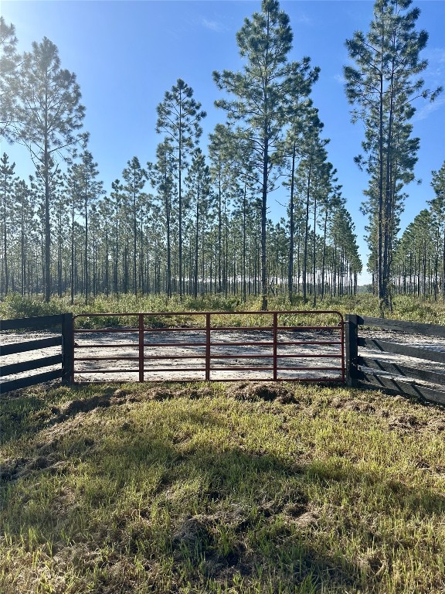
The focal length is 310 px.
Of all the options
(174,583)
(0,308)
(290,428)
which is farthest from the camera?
(0,308)

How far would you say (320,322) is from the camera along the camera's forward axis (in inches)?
646

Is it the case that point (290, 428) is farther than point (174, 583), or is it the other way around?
point (290, 428)

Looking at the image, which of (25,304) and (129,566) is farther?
(25,304)

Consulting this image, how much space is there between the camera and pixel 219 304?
819 inches

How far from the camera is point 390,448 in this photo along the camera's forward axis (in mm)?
4066

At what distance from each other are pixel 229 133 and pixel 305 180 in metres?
15.1

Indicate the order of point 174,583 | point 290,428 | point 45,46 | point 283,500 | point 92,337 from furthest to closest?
1. point 45,46
2. point 92,337
3. point 290,428
4. point 283,500
5. point 174,583

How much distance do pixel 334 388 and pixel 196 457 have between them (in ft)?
12.7

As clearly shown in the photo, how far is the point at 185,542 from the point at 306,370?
524cm

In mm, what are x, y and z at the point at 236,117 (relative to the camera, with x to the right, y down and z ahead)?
(870, -10884, 19078)

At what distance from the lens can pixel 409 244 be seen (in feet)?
181

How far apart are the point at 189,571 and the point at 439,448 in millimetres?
3546

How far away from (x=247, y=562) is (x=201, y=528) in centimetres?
49

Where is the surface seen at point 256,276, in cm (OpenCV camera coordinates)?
(610, -363, 5559)

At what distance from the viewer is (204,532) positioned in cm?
274

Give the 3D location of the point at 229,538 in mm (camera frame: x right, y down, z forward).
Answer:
(56, 2044, 2654)

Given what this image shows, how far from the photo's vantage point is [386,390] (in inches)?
252

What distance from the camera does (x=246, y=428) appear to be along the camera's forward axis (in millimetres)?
4711

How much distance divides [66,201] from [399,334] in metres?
38.5

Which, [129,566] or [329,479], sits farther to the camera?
[329,479]

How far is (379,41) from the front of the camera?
2025 centimetres

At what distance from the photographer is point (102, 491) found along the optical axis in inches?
128
